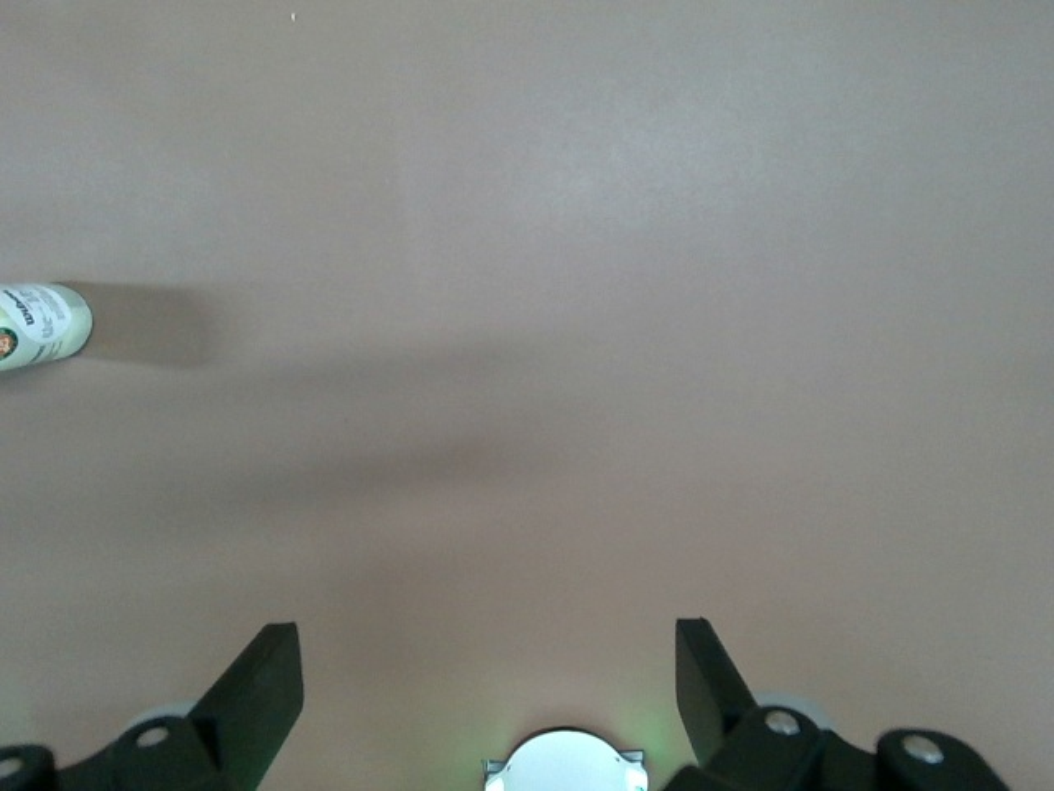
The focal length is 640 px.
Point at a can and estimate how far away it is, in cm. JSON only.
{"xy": [45, 320], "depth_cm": 55.0}
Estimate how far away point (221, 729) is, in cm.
11.4
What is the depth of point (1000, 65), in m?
0.557
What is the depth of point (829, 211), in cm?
58.9
